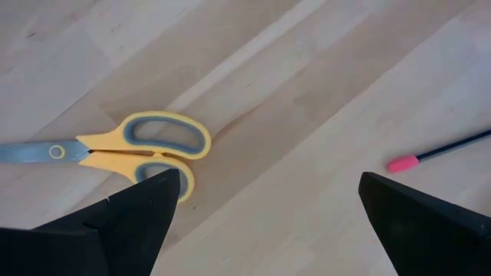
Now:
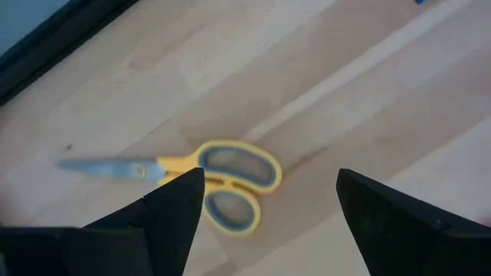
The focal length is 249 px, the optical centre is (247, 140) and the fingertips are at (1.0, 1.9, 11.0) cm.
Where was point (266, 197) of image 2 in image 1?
[198, 163]
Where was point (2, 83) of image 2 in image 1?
out of view
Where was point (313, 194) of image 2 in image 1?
[243, 155]
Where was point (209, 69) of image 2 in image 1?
[125, 38]
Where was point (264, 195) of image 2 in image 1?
[194, 160]
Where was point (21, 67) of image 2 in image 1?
out of view
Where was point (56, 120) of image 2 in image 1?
out of view
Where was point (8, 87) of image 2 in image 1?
out of view
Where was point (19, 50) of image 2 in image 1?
out of view
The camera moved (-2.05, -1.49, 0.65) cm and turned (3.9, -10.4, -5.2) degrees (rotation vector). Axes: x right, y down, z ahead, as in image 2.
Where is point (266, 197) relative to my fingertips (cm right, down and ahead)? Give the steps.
Match in image 1: (198, 163)
Lens distortion: small
With the camera's turn undone = (198, 163) rotated by (-3.9, 10.4, 5.2) degrees = (241, 177)
Shift in x = 241 − 266 = -25 px
Pixels from centre = 241 − 247 = -6 px
Depth = (focal length × move right − pixels from centre × move ahead) / shift = (249 × (-2.05) − (-6) × 0.65) / (-25) = (-510.45 − (-3.9)) / (-25) = -506.55 / (-25) = 20.3 cm
Right of the camera = (x − centre x) × depth / focal length = (266 − 247) × 20.3 / 249 = 1.5 cm
Down from the camera = (y − centre y) × depth / focal length = (197 − 140) × 20.3 / 249 = 4.6 cm
Offset = (right, down, depth) − fingertips = (1.5, 4.6, 20.3) − (1.0, 1.9, 11.0) = (0.5, 2.7, 9.3) cm
If I closed now, would that point be between the fingertips? no
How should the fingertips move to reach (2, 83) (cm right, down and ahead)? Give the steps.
Match in image 1: out of view, so can't triangulate
Depth by eye ≈ 20.9 cm
Right of the camera ≈ -20.8 cm
Down from the camera ≈ -4.9 cm
Offset = (right, down, depth) − fingertips = (-20.8, -4.9, 20.9) − (1.0, 1.9, 11.0) = (-21.8, -6.8, 9.9) cm
If I closed now, would that point be between the fingertips? no
